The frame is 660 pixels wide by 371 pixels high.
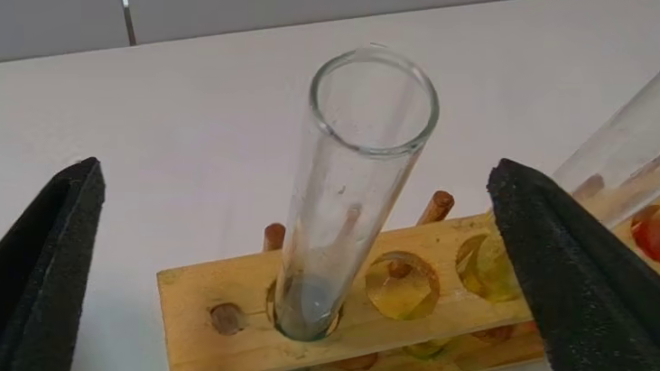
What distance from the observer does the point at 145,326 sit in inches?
9.83

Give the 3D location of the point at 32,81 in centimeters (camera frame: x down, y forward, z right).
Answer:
(-6.0, 31.5, -17.0)

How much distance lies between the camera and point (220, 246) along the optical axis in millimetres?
276

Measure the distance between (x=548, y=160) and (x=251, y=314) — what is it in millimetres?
218

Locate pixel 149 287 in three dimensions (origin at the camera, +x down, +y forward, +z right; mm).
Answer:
(47, 260, -84)

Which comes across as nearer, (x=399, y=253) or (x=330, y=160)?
(x=330, y=160)

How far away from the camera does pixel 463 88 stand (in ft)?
1.150

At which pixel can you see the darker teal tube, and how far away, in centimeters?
[345,191], 10.0 centimeters

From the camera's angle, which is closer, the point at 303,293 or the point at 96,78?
the point at 303,293

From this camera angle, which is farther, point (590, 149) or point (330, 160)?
point (590, 149)

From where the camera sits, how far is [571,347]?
0.323 ft

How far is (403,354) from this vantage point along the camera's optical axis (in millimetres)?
246

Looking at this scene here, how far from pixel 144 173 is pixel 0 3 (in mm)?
118

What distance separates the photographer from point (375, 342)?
17.0 centimetres

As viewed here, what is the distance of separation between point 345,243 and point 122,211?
7.67 inches

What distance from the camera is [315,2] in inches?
13.74

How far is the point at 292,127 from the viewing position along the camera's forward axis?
32.0cm

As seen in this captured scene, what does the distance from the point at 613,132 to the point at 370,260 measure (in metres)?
0.078
